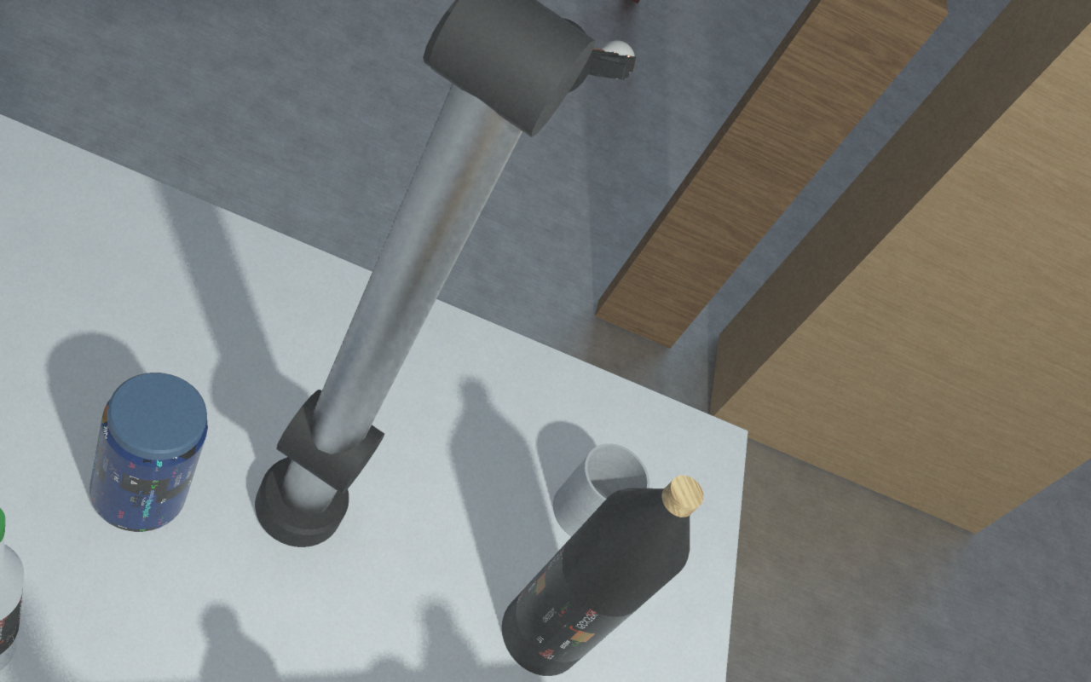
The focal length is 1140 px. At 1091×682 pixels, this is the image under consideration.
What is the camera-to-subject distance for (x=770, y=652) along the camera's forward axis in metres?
2.182

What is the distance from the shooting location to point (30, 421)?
1.069 metres

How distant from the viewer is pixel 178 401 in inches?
38.27

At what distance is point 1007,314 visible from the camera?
207.0cm

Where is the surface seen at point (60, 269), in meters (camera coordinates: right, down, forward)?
(-0.500, -0.073, 1.173)

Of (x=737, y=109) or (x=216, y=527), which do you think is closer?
(x=216, y=527)

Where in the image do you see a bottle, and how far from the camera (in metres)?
[601, 575], 0.969 metres

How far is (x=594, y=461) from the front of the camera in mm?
1232

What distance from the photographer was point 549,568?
105.1 centimetres

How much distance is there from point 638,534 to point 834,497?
1.645 metres

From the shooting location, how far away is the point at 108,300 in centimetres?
117.5

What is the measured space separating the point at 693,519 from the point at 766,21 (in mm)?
2553

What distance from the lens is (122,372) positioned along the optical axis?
1.134m

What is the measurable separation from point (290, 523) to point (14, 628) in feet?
0.845

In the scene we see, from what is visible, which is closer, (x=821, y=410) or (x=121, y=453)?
(x=121, y=453)

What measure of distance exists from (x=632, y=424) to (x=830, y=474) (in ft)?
4.233

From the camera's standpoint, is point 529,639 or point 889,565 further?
point 889,565

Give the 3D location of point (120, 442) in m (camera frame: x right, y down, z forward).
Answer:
(-0.351, 0.084, 0.939)
